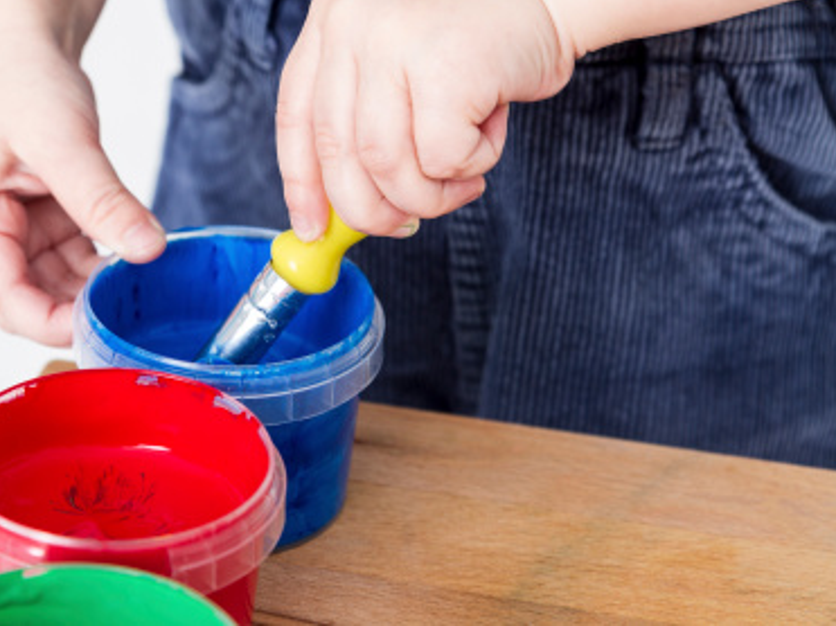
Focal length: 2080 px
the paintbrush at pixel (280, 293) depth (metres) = 0.50
